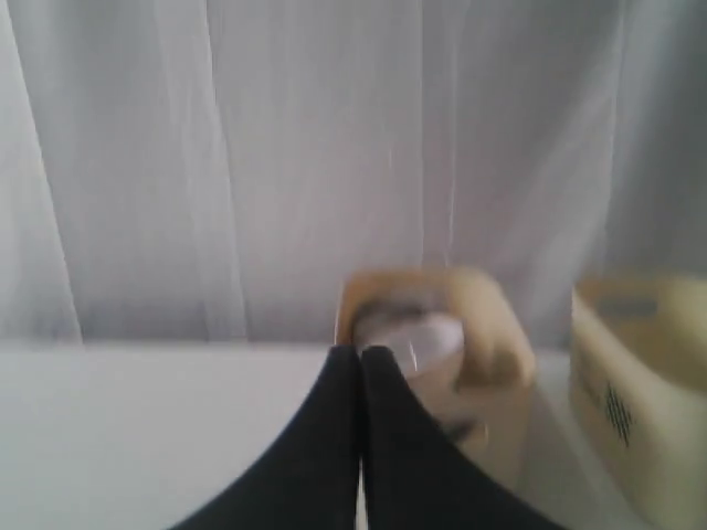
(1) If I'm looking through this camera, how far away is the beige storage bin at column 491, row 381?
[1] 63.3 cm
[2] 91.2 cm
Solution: 1
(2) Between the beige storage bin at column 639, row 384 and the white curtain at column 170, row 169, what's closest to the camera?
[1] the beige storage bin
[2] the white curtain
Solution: 1
